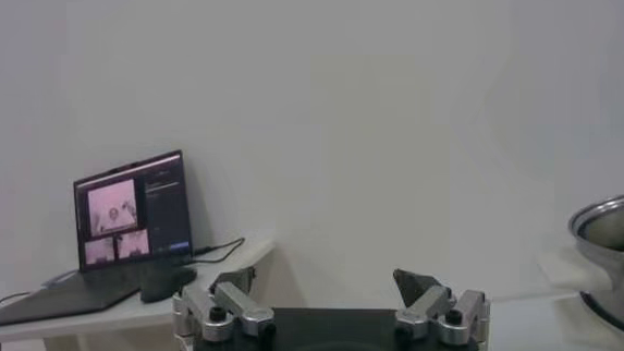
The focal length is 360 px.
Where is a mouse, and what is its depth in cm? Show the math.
Pixel: (163, 281)
Edge pixels: (141, 289), (195, 278)
Apparent span = √((195 − 141)² + (289 − 278)²) = 55 px
Physical span ≈ 8.9 cm
Depth = focal length × physical span ÷ apparent span = 360 × 8.9 ÷ 55 = 58.3 cm
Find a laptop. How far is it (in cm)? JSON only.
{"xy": [130, 201], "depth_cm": 89.9}
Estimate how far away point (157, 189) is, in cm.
87.5
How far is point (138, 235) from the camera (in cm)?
88.2
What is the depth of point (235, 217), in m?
0.85
